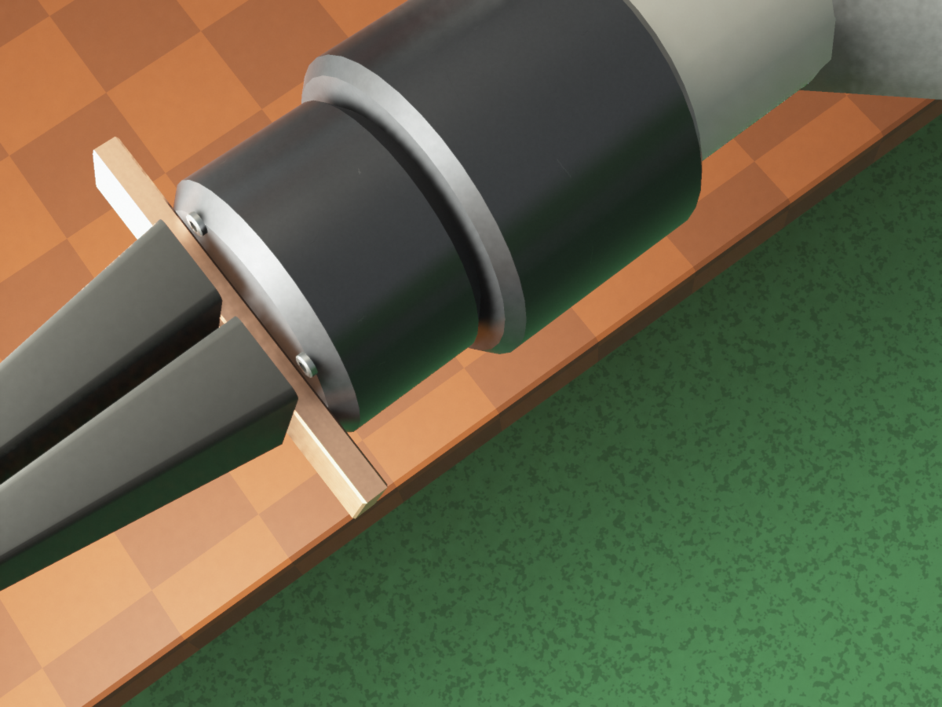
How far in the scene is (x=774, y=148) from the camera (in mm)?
679

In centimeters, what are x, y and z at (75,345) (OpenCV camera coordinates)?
(-7.2, -0.2, 27.2)

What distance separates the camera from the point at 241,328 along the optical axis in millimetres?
275

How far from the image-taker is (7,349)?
672mm

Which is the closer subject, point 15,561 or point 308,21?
point 15,561

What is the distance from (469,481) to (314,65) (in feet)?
3.368

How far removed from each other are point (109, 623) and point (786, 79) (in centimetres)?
40.9

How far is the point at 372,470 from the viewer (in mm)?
286

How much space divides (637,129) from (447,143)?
0.040 metres

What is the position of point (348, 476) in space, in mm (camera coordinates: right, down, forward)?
(-23, 23, 285)

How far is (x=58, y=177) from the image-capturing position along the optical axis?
0.700 metres

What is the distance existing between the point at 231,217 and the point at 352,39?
0.049 m

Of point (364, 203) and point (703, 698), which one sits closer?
point (364, 203)

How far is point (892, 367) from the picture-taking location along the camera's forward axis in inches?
52.11

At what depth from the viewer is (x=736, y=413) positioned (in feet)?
4.328

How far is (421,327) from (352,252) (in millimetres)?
21

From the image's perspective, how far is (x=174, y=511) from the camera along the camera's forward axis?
0.640 m

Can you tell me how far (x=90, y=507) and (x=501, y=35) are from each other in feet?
0.384

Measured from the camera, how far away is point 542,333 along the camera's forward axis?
656 millimetres

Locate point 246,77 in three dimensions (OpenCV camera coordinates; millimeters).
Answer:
(-107, -131, 711)

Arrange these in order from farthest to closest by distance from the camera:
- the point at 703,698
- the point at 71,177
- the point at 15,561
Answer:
the point at 703,698 > the point at 71,177 > the point at 15,561

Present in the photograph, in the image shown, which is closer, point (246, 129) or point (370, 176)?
point (370, 176)

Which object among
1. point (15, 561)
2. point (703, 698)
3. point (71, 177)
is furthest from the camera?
point (703, 698)
